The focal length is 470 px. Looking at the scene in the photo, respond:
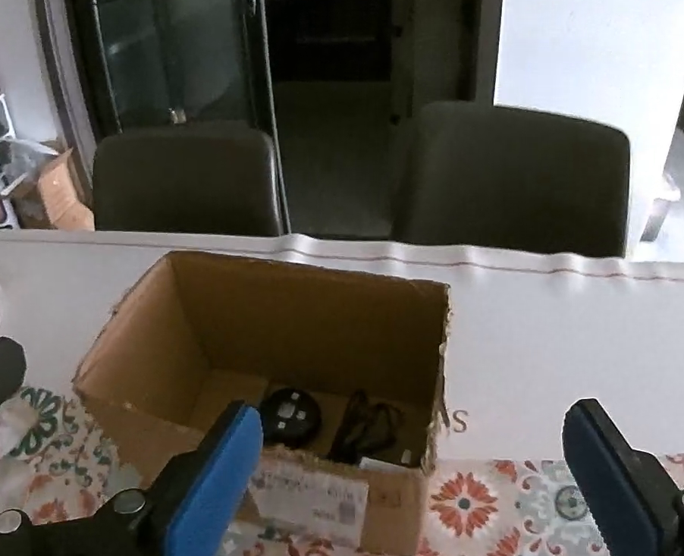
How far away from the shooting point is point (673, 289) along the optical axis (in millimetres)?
493

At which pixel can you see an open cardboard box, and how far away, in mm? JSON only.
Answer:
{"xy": [269, 337], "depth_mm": 398}

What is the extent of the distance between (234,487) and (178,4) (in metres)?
1.625

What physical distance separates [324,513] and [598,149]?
658 mm

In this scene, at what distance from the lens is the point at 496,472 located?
35.4 cm

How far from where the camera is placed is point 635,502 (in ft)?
0.220

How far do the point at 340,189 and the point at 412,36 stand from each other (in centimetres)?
83.6

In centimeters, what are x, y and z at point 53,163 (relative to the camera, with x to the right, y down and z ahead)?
(-114.5, -43.8, 154.1)

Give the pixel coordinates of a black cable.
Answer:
[365, 428]

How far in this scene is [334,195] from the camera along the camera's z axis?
6.678 feet

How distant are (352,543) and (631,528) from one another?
284mm

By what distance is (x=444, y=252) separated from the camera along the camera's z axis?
22.80 inches

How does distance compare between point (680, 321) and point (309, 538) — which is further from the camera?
point (680, 321)

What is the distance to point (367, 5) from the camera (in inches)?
105.65

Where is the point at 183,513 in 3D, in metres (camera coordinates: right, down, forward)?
(-0.031, 0.043, 0.077)

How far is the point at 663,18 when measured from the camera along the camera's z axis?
93.6 cm

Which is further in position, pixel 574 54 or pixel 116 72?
pixel 116 72

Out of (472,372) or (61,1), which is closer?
(472,372)

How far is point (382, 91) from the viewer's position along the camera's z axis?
119.87 inches
